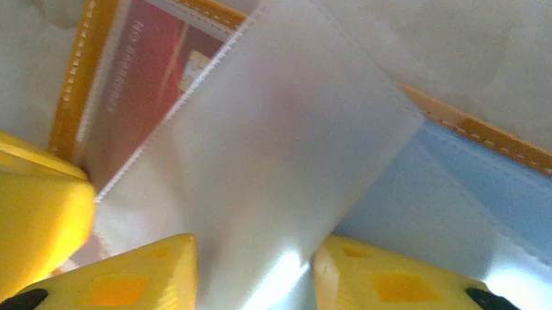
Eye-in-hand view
Prompt: Spin the picture a full turn in its own plane. Which side of the leaf at 283,130 is the red card at 149,67 on then, left or right?
Response: left

Prompt: Tracing a straight line with your finger from the red card at 149,67 toward the leaf at 283,130, do you move right or left?
Response: right

